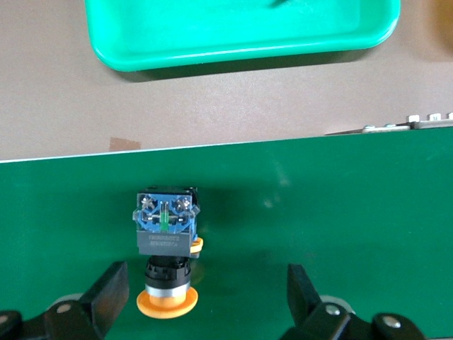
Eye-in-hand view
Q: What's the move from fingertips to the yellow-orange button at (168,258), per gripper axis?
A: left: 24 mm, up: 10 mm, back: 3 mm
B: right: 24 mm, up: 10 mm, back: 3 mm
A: A: left: 24 mm, up: 10 mm, back: 3 mm
